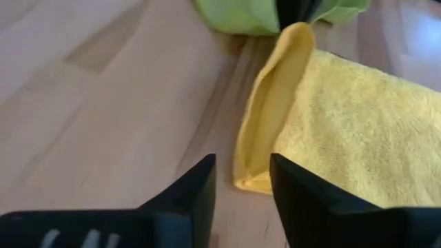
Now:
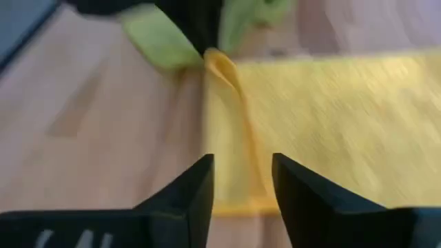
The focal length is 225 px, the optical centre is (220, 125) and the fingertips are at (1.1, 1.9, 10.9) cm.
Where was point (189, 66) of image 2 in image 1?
[251, 36]
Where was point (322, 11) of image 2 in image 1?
[380, 33]
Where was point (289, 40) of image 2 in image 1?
[347, 47]
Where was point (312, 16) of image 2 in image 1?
[371, 32]
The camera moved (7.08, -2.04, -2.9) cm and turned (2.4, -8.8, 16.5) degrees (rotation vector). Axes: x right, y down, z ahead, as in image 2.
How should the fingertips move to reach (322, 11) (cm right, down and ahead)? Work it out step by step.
Same point in image 1: (380, 33)
Lens distortion: small
Without the rotation = (380, 33) rotated by (-2.4, 8.8, -16.5) degrees = (397, -17)
Shift in x = 397 − 322 = 75 px
Pixels from centre = 397 − 220 = 177 px
Depth = (focal length × move right − pixels from centre × move ahead) / shift = (225 × 7.08 − 177 × (-2.9)) / 75 = (1593 − (-513.3)) / 75 = 2106.3 / 75 = 28.1 cm
Right of the camera ≈ 12.9 cm
Down from the camera ≈ -14.4 cm
Offset = (right, down, depth) − fingertips = (12.9, -14.4, 28.1) − (1.1, 1.9, 10.9) = (11.8, -16.3, 17.2) cm
Between the fingers? no
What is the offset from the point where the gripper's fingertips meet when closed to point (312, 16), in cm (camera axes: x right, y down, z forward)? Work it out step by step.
Same point in image 1: (371, 32)
Lens distortion: small
Without the rotation = (371, 32) rotated by (-2.4, 8.8, -16.5) degrees = (386, -15)
Shift in x = 386 − 312 = 74 px
Pixels from centre = 386 − 220 = 166 px
Depth = (focal length × move right − pixels from centre × move ahead) / shift = (225 × 7.08 − 166 × (-2.9)) / 74 = (1593 − (-481.4)) / 74 = 2074.4 / 74 = 28.0 cm
Right of the camera = (x − centre x) × depth / focal length = (312 − 220) × 28.0 / 225 = 11.4 cm
Down from the camera = (y − centre y) × depth / focal length = (16 − 125) × 28.0 / 225 = -13.6 cm
Offset = (right, down, depth) − fingertips = (11.4, -13.6, 28.0) − (1.1, 1.9, 10.9) = (10.3, -15.5, 17.1) cm
Between the fingers? no
